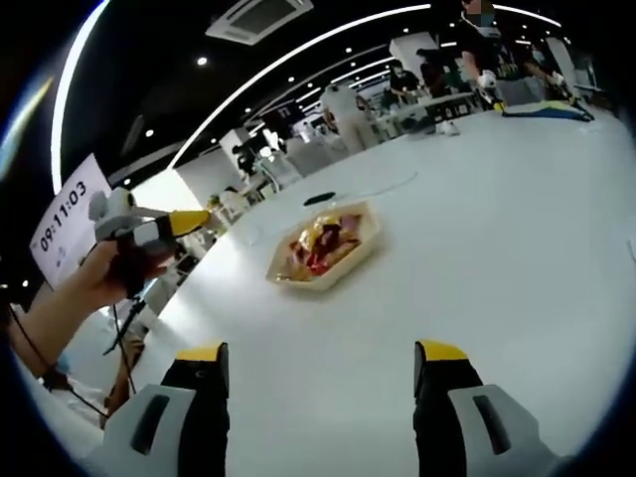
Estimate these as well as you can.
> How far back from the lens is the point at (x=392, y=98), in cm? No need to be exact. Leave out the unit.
233
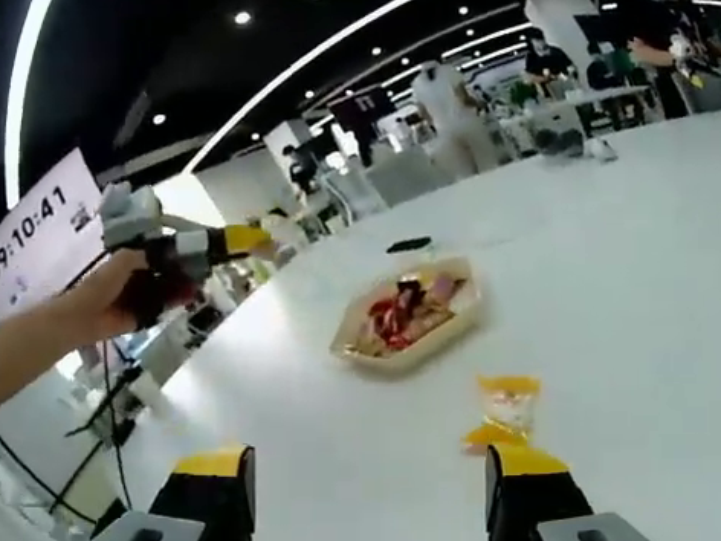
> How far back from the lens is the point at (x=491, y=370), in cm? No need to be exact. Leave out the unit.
26
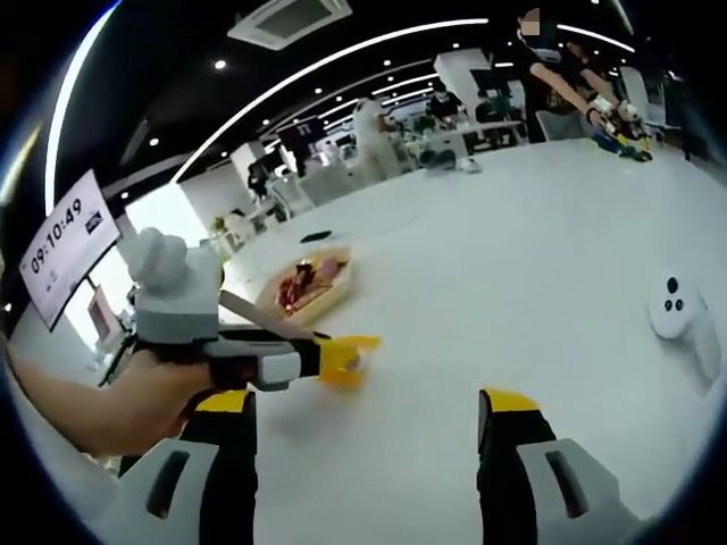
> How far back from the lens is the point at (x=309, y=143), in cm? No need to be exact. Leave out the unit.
253
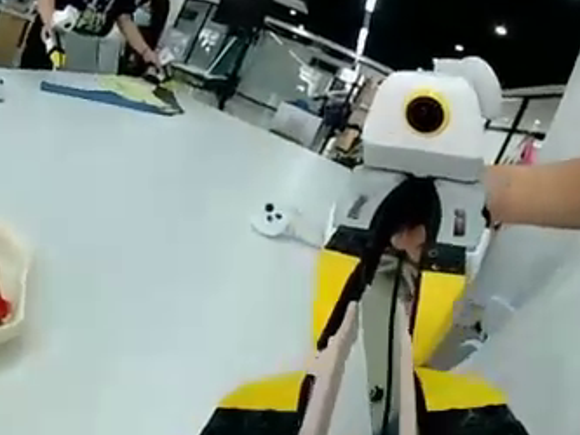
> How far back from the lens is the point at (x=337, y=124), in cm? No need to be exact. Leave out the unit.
539
